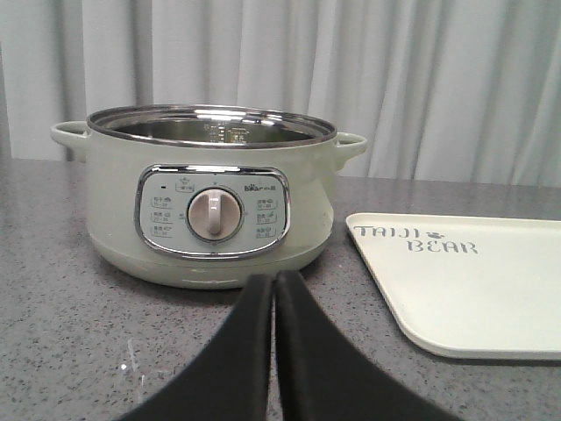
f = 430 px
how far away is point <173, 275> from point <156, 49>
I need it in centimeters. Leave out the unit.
48.5
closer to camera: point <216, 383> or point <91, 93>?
point <216, 383>
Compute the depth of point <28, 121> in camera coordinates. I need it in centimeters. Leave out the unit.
75.6
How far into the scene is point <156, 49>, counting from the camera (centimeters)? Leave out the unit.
71.5
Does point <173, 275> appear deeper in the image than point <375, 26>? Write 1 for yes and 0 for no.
0
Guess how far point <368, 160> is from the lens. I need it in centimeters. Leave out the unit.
79.5
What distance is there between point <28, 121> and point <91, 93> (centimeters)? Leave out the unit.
12.5
